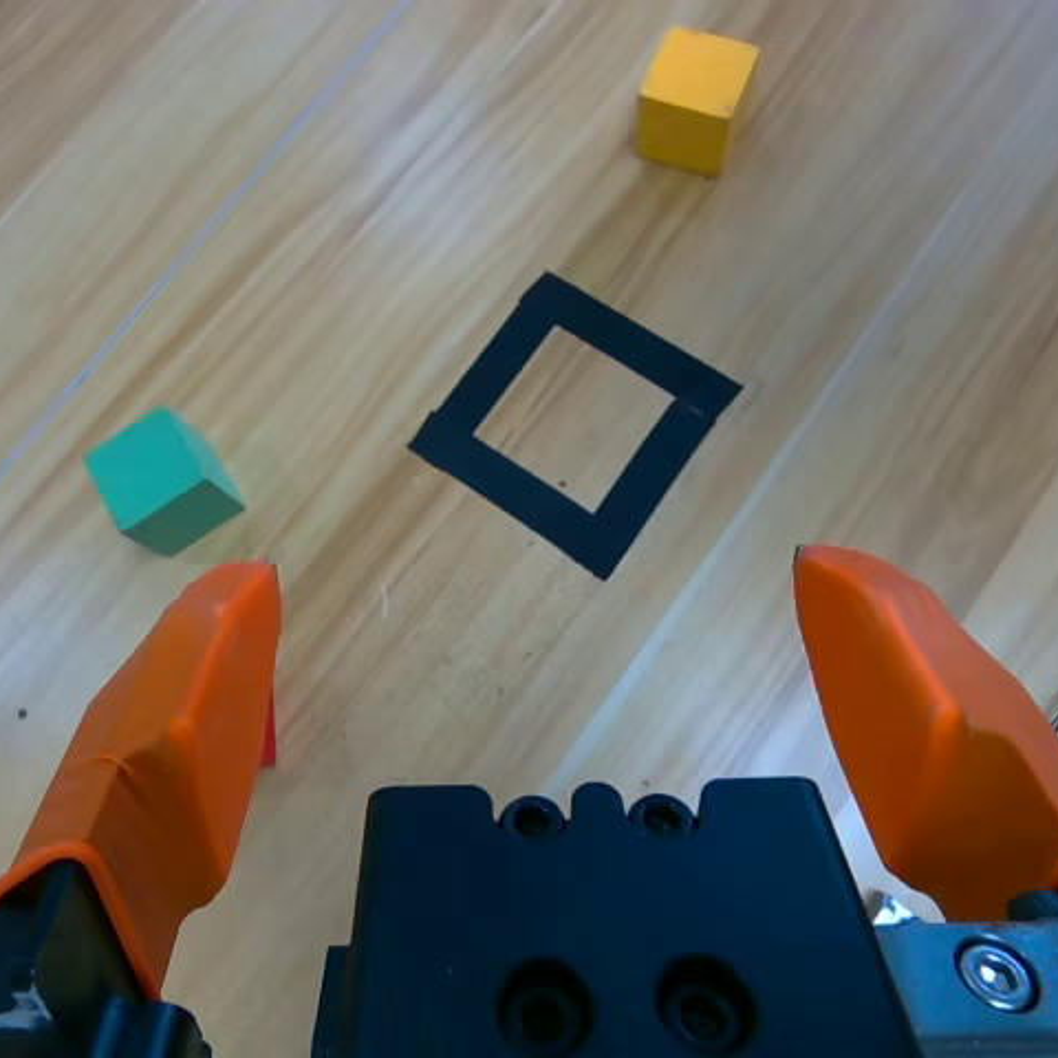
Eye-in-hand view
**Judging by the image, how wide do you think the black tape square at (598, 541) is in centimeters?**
10.1 centimeters

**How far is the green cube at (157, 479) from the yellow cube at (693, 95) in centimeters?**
27.0 centimeters

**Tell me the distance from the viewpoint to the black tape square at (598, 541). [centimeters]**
35.3 centimeters

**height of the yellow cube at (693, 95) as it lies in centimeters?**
3.9 centimeters

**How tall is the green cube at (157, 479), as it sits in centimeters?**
4.0 centimeters

